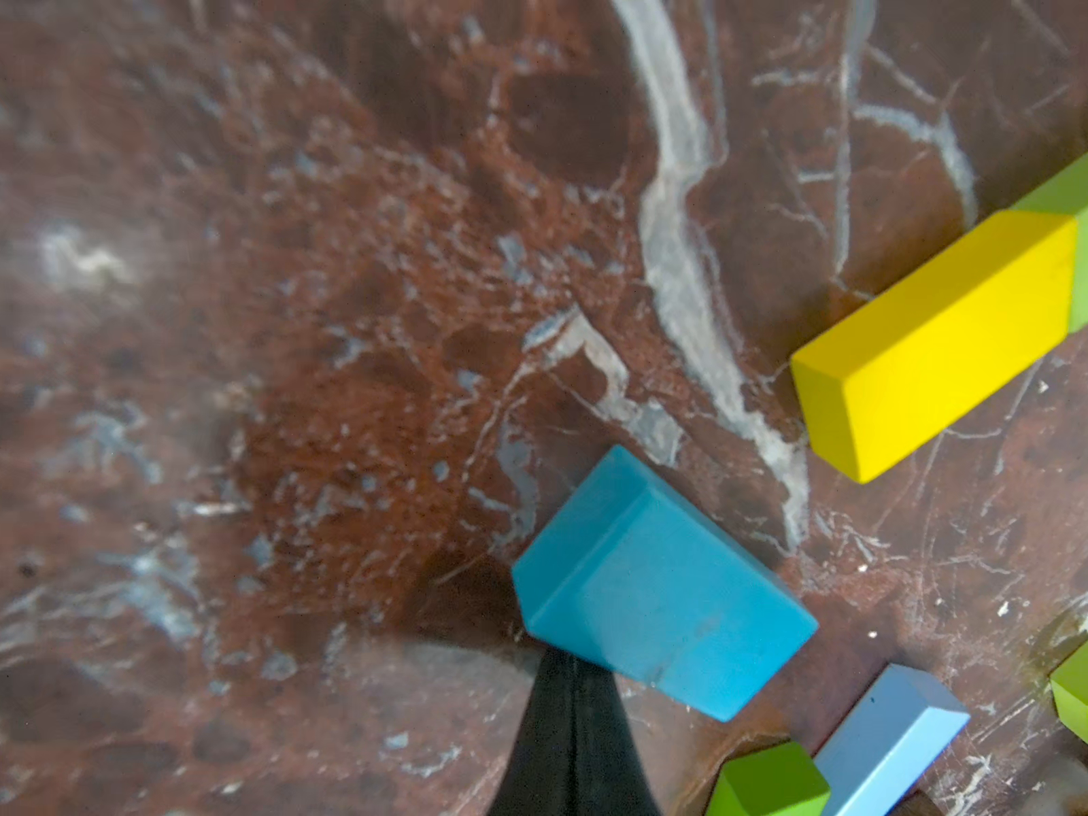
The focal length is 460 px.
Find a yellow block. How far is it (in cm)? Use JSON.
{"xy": [948, 335], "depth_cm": 7.9}
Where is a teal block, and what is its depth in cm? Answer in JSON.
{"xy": [640, 590], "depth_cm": 7.7}
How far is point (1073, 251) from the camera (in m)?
0.080
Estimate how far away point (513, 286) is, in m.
0.065
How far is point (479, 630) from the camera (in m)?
0.087
